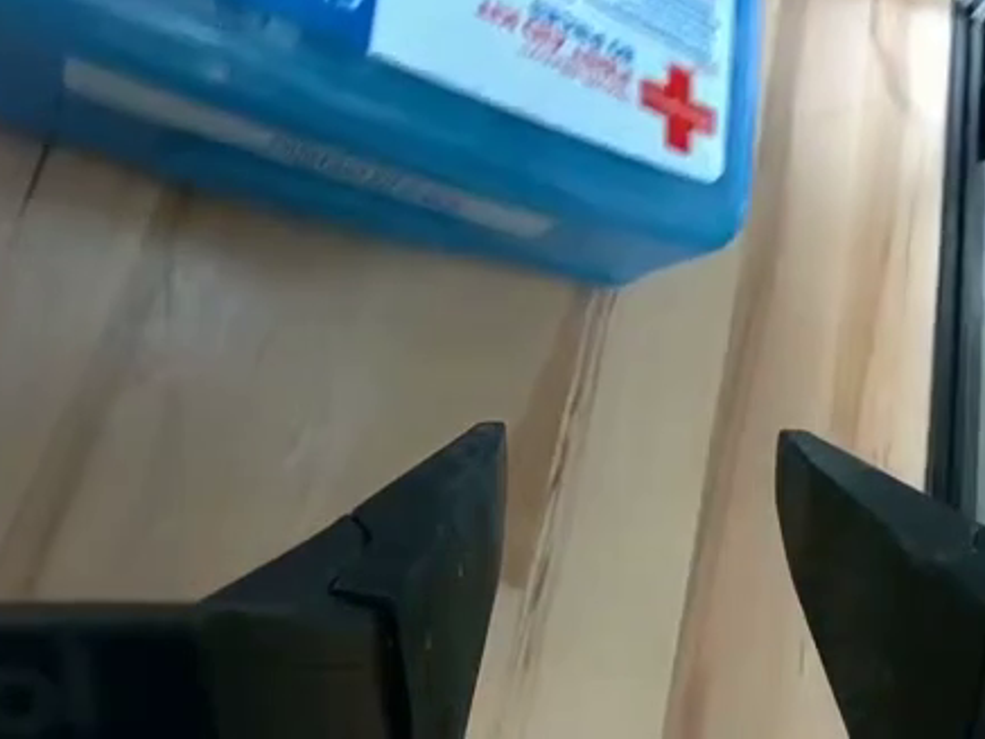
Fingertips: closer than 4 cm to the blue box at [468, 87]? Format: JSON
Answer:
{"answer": false}
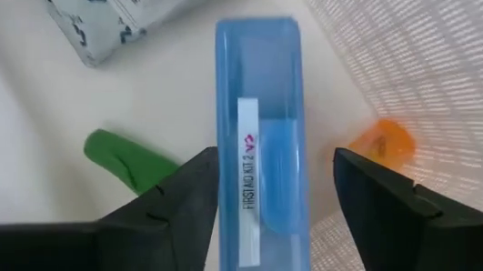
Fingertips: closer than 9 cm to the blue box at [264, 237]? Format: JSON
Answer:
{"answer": true}
